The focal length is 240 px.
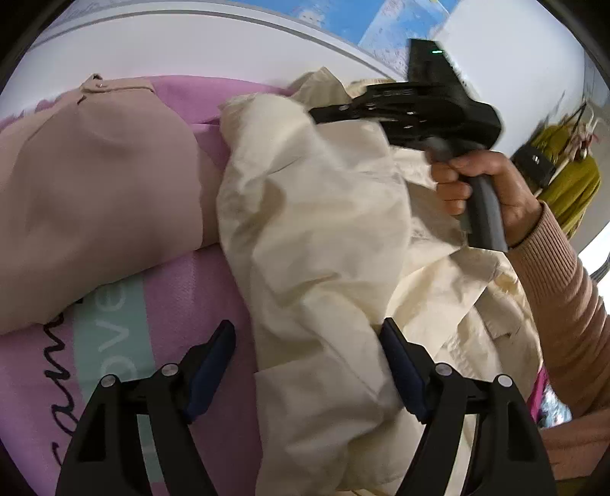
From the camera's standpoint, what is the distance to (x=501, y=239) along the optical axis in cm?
14.8

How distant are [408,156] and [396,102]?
20.0 cm

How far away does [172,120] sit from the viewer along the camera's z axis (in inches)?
6.45

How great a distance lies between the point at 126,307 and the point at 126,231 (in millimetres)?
47

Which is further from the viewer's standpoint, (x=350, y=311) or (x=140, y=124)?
(x=140, y=124)

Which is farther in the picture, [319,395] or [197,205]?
[197,205]

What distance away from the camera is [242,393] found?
0.118m

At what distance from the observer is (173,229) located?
0.429 feet

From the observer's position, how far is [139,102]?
0.492 ft

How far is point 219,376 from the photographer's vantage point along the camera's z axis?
8.9cm

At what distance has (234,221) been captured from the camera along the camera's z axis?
131mm

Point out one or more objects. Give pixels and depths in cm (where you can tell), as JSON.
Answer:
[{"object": "large cream garment", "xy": [324, 236]}, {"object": "pink blanket", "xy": [213, 290], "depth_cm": 14.8}, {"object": "beige-pink garment", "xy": [95, 190]}]

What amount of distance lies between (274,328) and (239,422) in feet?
0.215

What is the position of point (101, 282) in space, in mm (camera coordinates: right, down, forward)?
(-119, 13, 100)

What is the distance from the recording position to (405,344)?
0.296ft

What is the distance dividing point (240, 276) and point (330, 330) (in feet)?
0.188

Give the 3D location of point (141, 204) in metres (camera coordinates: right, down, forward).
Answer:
(-0.099, -0.034, 0.116)

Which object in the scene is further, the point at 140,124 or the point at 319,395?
the point at 140,124
